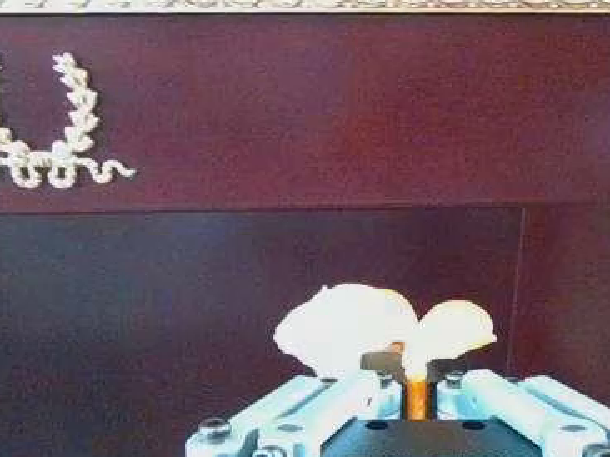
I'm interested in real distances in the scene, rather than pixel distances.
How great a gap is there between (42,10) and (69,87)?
0.038 meters

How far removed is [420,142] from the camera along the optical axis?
1.149 ft

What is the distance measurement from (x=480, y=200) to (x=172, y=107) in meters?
0.174

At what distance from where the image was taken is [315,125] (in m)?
0.347

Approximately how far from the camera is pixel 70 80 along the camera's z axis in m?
0.339

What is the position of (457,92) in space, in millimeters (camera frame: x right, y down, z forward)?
(81, -72, 339)

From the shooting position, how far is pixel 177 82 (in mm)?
340

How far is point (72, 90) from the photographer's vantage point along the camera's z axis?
1.123 feet

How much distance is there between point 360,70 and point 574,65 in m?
0.115

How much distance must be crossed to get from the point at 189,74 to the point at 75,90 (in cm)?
5.7

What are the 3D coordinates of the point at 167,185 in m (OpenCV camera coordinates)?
(-0.073, -0.023, 0.361)

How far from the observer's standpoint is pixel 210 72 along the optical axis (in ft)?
1.108

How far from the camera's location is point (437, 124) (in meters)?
0.346

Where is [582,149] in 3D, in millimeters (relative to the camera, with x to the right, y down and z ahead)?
(157, -45, 353)

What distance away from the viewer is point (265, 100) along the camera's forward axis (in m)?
0.342

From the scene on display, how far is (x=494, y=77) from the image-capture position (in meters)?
0.336
